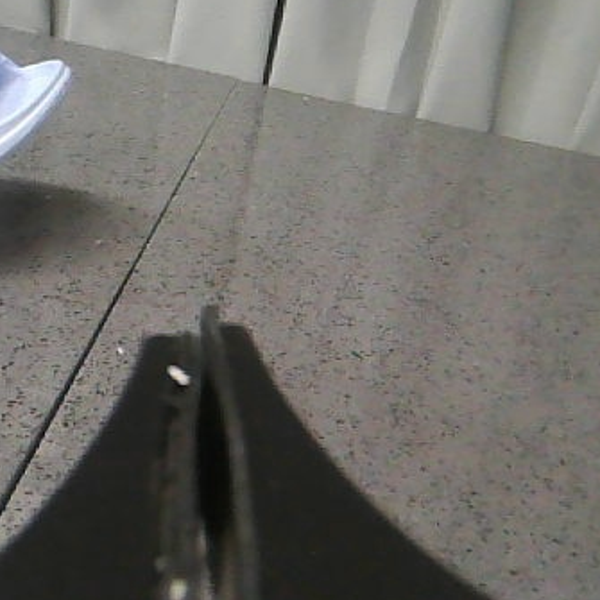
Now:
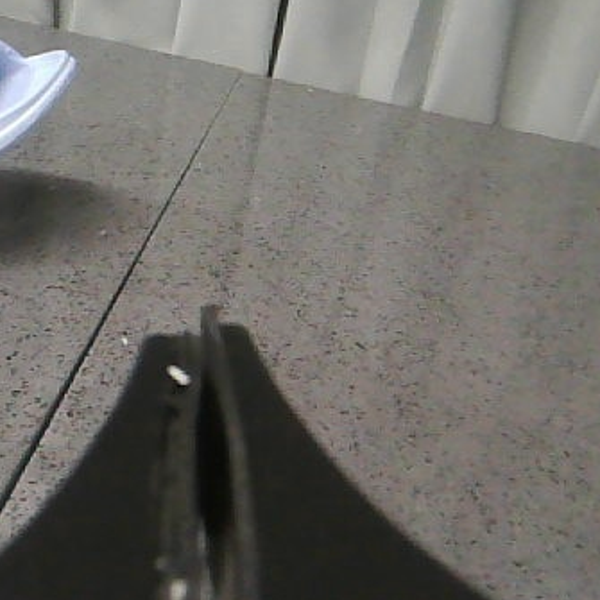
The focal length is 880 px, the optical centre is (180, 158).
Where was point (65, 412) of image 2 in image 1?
[61, 422]
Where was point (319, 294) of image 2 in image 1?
[315, 303]
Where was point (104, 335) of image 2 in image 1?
[100, 345]
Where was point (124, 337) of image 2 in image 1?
[119, 347]
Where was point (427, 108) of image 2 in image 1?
[422, 116]
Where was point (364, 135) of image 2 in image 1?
[359, 143]
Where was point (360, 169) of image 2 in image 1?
[356, 177]
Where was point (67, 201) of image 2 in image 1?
[63, 210]
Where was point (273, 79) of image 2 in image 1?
[268, 87]
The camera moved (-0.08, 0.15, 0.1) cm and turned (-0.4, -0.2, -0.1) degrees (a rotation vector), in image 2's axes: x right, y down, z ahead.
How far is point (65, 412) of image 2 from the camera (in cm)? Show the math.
Match in image 1: (61, 422)
Lens distortion: small
Corrected for the turn = (61, 422) rotated by (0.4, 0.2, 0.1) degrees = (64, 415)
Disparity in y = 415 - 412 = 3 px, too small to triangulate
Estimated depth ≈ 36.6 cm
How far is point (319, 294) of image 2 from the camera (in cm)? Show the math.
Match in image 1: (315, 303)
Lens distortion: small
Corrected for the turn = (315, 303) rotated by (0.4, 0.2, 0.1) degrees = (318, 297)
Disparity in y = 297 - 294 = 3 px, too small to triangulate
Estimated depth ≈ 47.3 cm
